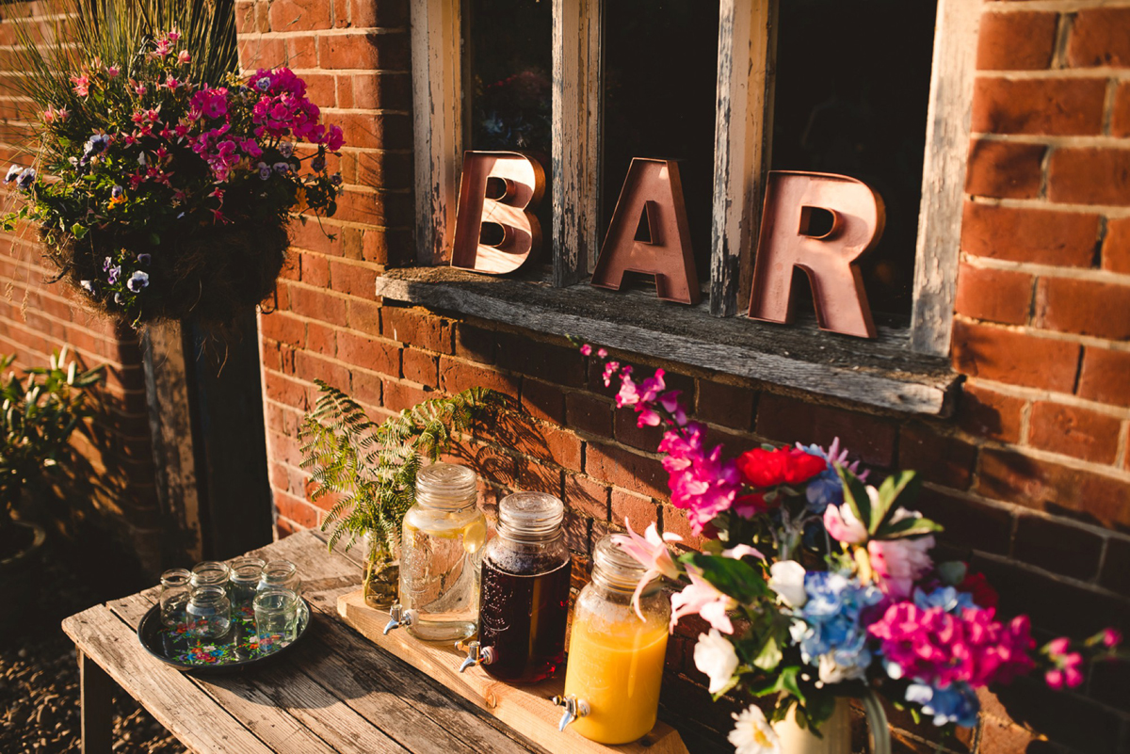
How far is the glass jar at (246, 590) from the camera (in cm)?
197.4
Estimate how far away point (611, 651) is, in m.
1.453
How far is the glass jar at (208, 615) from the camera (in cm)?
187.8
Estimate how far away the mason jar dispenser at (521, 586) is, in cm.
158.7
